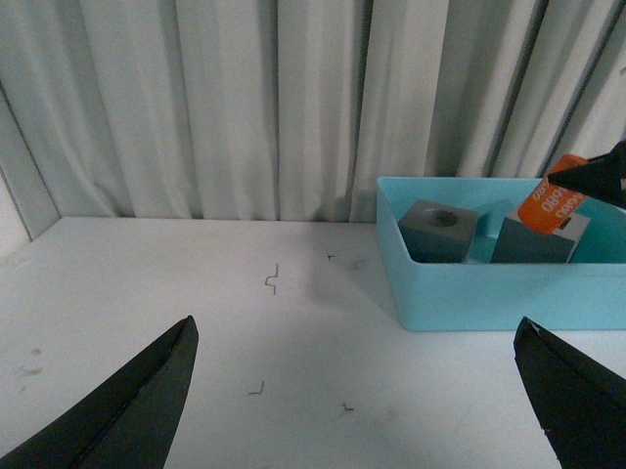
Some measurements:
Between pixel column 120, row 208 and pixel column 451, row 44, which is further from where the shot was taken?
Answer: Pixel column 120, row 208.
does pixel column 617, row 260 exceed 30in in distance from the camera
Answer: No.
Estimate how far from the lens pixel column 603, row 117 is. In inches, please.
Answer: Roughly 22.4in.
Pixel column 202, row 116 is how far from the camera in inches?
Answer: Roughly 22.0in.
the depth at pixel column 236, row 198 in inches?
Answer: Roughly 25.4in.
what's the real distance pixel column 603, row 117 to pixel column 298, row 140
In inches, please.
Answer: Roughly 17.7in.
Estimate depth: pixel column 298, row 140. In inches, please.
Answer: Roughly 22.9in.
